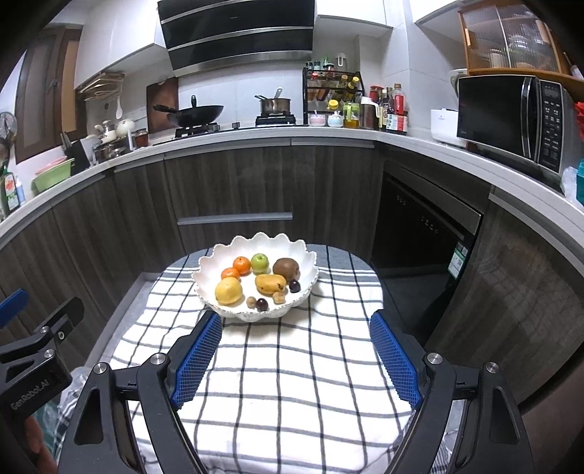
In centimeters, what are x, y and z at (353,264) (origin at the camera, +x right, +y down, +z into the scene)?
(15.9, 3.7, 60.0)

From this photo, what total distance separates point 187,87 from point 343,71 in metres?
1.02

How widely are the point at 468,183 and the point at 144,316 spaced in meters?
0.80

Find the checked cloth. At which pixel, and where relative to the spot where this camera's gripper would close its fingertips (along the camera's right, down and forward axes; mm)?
(292, 382), offset (-7, 179, 195)

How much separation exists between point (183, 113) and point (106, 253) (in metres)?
0.82

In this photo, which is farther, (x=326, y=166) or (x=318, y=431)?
(x=326, y=166)

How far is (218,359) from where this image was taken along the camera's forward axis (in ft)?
1.18

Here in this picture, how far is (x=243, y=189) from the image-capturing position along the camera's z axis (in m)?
0.96

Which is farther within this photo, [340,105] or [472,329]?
[340,105]

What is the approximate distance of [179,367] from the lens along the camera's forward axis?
69mm

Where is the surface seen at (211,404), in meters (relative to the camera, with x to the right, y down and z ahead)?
(-0.133, 0.245, 0.279)

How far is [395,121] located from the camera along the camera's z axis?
31.81 inches

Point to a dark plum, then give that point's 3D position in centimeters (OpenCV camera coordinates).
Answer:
(295,286), at (0.0, 7.7, 49.1)

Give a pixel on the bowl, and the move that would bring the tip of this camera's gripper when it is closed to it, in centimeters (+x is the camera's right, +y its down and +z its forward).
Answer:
(207,264), offset (-21.6, -0.2, 39.5)

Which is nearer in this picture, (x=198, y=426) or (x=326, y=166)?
(x=198, y=426)

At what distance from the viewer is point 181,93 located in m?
1.11

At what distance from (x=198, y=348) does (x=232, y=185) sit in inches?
37.67

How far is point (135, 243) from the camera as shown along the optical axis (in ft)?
3.56

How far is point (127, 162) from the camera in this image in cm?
83.0

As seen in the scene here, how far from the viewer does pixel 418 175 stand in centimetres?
61.1
